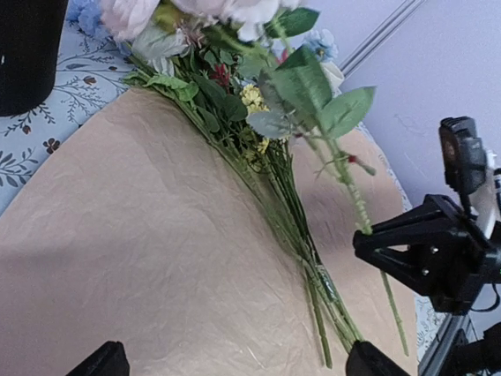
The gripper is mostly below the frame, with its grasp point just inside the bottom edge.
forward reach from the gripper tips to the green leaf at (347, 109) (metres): 0.117
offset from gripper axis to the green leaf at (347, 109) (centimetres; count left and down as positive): -6.8, -6.9
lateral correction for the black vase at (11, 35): left
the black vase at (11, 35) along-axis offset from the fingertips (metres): 0.126
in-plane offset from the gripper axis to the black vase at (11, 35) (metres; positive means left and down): 0.164, -0.135
